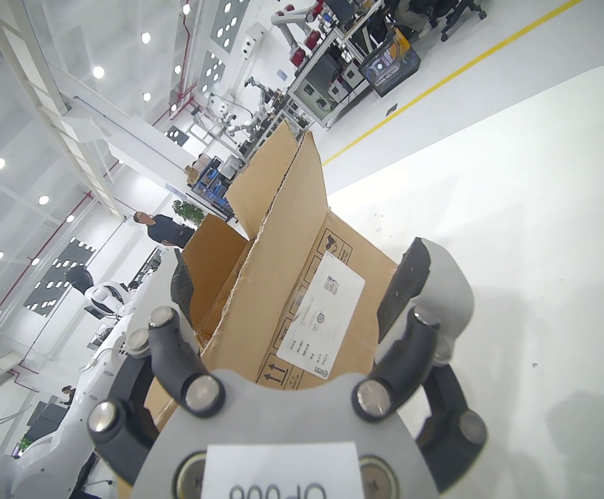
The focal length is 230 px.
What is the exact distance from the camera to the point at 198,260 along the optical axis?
1.624 ft

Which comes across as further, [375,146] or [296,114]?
[296,114]

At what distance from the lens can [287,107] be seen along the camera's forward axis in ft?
16.372

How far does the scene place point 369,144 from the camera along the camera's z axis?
214.3 centimetres

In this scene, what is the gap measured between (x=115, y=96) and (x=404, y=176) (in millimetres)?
7522

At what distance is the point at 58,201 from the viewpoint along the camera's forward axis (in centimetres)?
572.1

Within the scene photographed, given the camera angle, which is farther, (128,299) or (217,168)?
(217,168)

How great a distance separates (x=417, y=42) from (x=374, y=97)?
0.865 m

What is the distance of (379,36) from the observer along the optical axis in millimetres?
2413

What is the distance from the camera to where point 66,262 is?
19.283 ft

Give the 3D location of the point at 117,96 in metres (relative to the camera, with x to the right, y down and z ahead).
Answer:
(-4.345, -3.641, 5.332)

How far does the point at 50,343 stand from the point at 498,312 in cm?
802.6

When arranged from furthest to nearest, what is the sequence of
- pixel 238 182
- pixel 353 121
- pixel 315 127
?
pixel 315 127, pixel 353 121, pixel 238 182

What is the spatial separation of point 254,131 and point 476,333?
555.7 cm

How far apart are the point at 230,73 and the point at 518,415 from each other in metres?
7.997

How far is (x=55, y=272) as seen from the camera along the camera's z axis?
5.666m

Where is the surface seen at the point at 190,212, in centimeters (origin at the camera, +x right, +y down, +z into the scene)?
(-273.1, -80.0, 601.0)

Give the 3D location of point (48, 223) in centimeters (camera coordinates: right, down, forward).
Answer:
(-646.3, -53.9, 567.4)

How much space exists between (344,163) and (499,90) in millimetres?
1378

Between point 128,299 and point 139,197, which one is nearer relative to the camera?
point 128,299

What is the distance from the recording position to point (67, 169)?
5.496 m

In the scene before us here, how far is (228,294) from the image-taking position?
50.0 cm

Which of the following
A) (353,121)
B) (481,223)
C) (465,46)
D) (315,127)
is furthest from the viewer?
(315,127)
